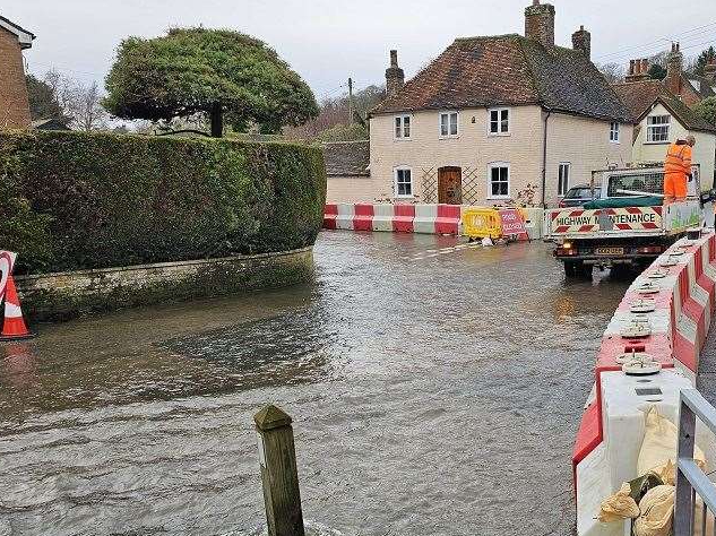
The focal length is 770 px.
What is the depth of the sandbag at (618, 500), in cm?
307.2
